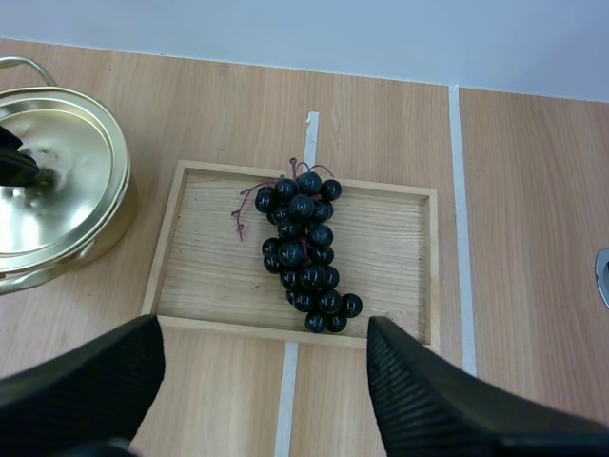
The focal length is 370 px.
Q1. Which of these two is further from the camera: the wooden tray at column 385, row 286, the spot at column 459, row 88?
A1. The spot at column 459, row 88.

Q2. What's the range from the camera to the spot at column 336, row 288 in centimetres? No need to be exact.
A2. 35 cm.

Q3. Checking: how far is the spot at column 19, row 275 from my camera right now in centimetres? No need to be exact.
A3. 26 cm.

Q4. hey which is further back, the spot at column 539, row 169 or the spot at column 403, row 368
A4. The spot at column 539, row 169.

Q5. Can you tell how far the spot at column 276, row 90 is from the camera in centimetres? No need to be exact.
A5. 43 cm.

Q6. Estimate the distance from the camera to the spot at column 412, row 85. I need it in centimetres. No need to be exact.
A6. 44 cm.

